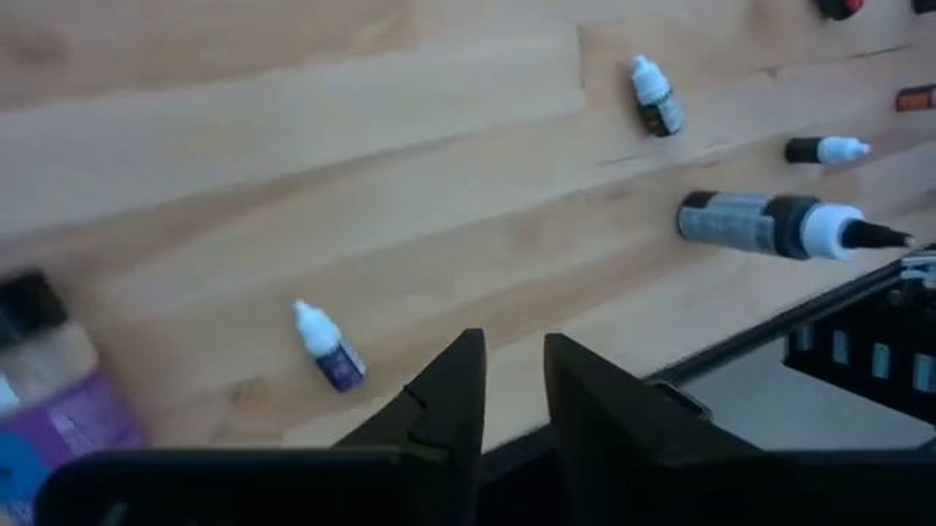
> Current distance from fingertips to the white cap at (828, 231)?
Roughly 20.9 cm.
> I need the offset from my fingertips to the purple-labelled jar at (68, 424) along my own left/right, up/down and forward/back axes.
15.5 cm to the left, 5.5 cm down and 4.1 cm forward to reach the purple-labelled jar at (68, 424).
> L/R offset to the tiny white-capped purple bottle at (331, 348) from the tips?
About 7.8 cm to the left.
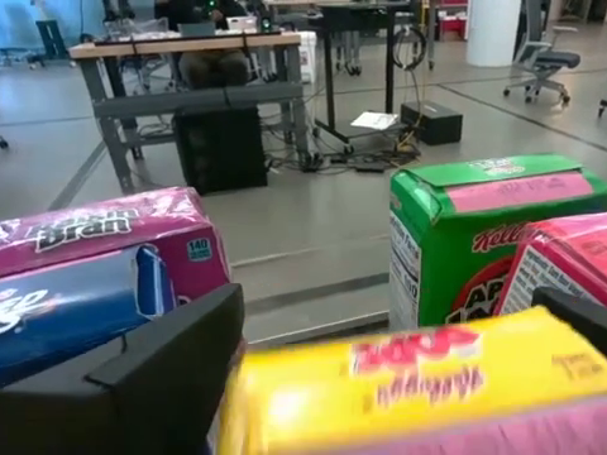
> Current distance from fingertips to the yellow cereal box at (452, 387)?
Roughly 4.4 cm.
